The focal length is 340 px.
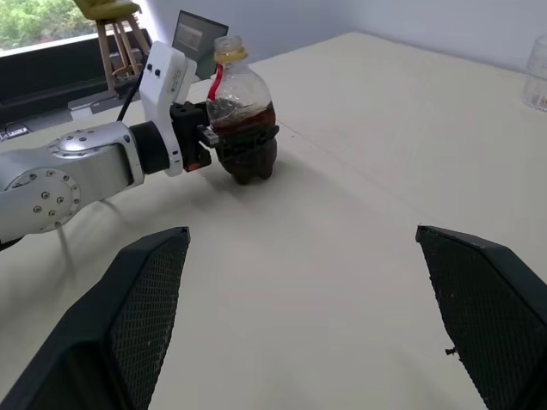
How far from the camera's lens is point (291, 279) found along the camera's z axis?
0.28 metres

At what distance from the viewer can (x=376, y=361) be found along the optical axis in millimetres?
222

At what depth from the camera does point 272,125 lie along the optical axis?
0.36m

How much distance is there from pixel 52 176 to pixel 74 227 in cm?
12.3

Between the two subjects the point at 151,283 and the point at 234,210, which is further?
the point at 234,210

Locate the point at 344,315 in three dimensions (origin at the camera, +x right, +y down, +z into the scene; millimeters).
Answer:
(52, 82, 251)

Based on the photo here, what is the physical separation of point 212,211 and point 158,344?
28.5 cm

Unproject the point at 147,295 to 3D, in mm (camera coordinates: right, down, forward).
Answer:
(-27, 19, 71)

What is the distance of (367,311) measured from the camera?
25.1 cm

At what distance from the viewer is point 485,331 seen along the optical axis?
0.07 m

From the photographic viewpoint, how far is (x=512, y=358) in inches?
2.57

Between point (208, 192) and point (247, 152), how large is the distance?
0.07 meters

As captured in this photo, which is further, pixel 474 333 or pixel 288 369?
pixel 288 369

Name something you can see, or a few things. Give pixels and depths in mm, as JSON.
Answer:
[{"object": "bottle", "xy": [242, 91], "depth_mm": 327}]

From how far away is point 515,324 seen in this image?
64 mm

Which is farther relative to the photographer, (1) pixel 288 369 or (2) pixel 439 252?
(1) pixel 288 369

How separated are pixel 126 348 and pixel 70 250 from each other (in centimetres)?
32.7

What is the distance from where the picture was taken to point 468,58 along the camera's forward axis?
2.036ft
